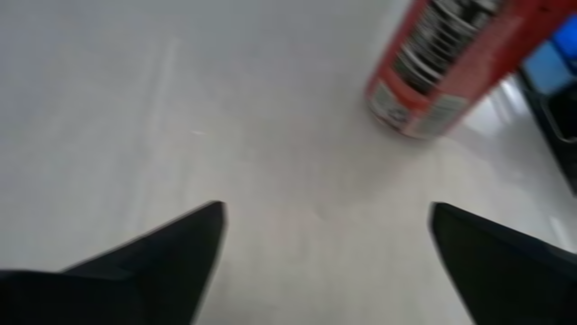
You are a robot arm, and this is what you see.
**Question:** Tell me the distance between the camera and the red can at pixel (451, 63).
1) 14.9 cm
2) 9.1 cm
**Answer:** 1

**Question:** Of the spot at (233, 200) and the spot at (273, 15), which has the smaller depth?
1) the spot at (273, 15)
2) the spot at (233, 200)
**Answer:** 2

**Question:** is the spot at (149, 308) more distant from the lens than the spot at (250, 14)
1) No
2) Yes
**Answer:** 1

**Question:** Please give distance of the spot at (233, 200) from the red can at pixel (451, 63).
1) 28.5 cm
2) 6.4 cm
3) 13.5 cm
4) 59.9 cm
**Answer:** 3

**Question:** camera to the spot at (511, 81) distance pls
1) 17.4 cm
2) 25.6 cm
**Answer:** 2

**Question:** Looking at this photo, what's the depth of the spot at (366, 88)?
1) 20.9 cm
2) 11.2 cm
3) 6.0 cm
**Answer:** 1

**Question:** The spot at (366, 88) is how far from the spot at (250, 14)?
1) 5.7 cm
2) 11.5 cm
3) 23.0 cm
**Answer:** 2

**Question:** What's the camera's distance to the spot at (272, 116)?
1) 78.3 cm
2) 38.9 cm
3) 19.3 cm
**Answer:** 3

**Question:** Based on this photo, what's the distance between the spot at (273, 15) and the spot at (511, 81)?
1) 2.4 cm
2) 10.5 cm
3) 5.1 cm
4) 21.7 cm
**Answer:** 4

